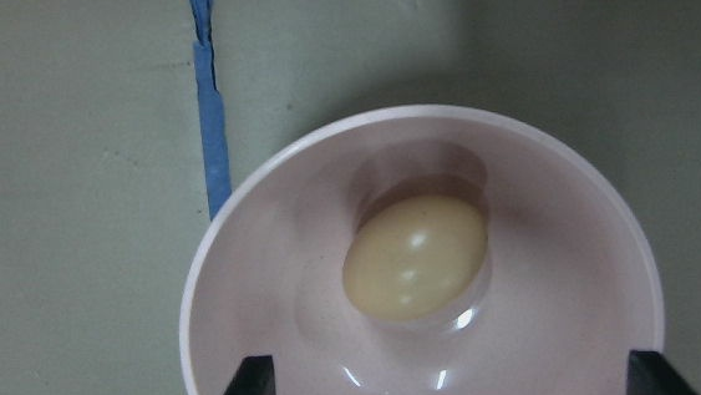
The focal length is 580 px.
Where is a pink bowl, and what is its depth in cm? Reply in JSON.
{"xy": [516, 371], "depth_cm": 22.4}
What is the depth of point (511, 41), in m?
0.229
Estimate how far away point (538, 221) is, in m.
0.218
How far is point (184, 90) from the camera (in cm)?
22.9
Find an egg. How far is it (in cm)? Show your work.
Location: (416, 256)
Endpoints: (346, 257), (483, 257)
Apparent size = 483 - 346 = 137 px
Real size ≈ 5.0 cm
Depth = focal length × real size / apparent size = 580 × 5.0 / 137 = 21.2 cm
